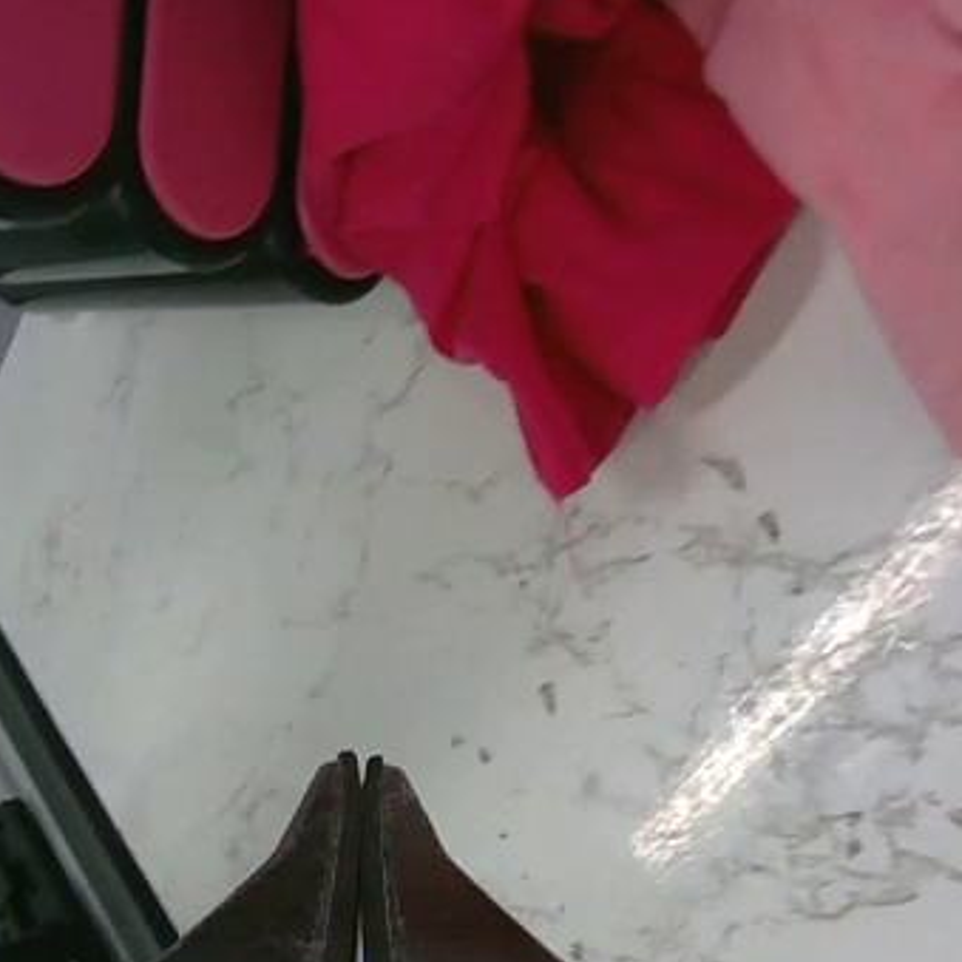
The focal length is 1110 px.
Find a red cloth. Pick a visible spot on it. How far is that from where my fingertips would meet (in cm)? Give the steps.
Where the fingertips would meet: pixel (363, 787), depth ≈ 14.9 cm
Red cloth: pixel (517, 146), depth ≈ 30.7 cm
Ahead = object depth - fingertip depth = 30.7 - 14.9 = 15.8 cm
Right of the fingertips ≈ 4.1 cm
Down from the fingertips ≈ -15.6 cm
Distance = sqrt(ahead^2 + right^2 + down^2) = sqrt(15.8^2 + 4.1^2 + (-15.6)^2) = 22.6 cm
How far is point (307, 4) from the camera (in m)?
0.284
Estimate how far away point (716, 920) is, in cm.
32.6
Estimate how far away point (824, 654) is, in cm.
30.3
